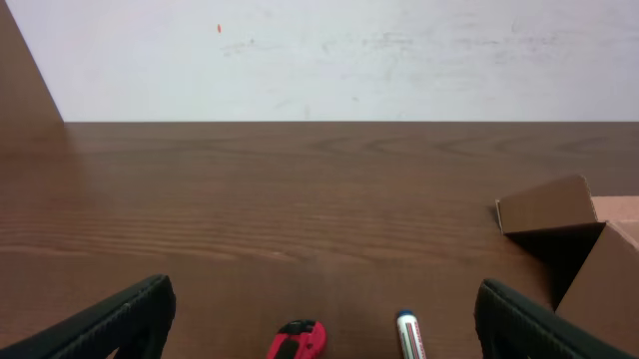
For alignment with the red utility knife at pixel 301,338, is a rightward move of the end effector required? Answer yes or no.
no
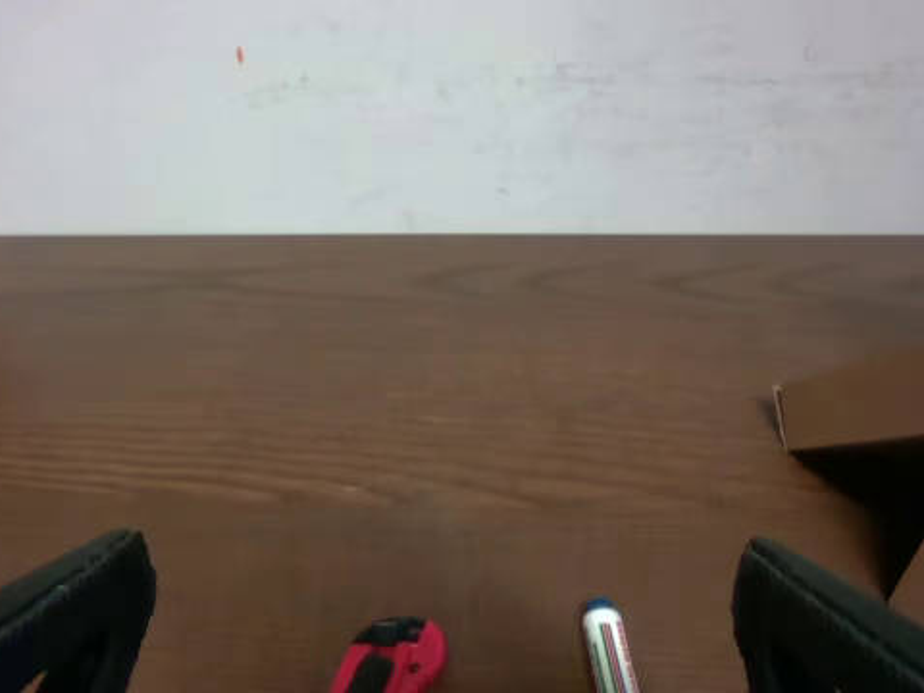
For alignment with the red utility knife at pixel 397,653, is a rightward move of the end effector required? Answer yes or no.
no
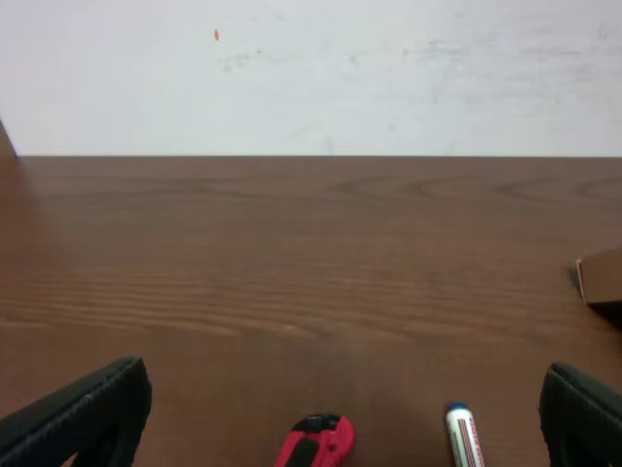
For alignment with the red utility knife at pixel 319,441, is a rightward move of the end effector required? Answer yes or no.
no
